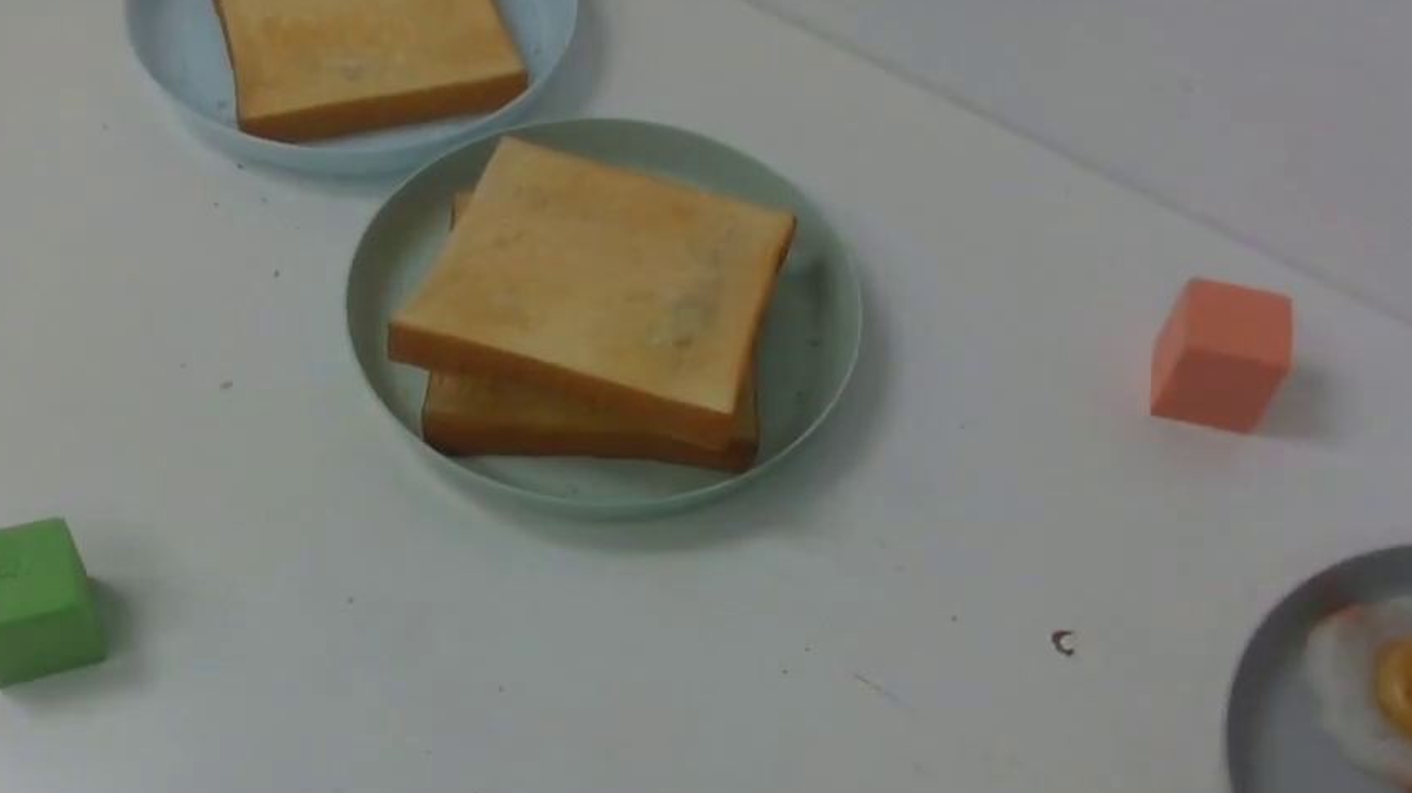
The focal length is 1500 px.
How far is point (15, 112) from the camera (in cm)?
61.9
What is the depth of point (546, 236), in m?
0.52
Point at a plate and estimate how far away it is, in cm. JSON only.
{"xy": [582, 486], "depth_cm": 52.2}
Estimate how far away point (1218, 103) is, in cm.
56.1
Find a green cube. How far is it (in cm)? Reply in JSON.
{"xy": [27, 610], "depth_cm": 45.6}
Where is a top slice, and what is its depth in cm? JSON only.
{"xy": [604, 275], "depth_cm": 51.4}
